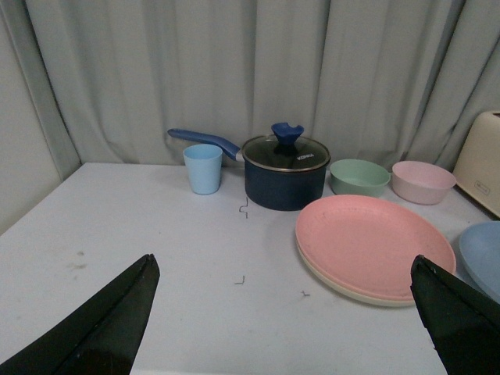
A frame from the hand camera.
The forward offset of the pink plate at (360, 242) from the gripper's fingertips along the approach axis is 0.311 meters.
The lateral shift required before the jaws line up with the pink plate at (360, 242) is 0.168 meters to the right.
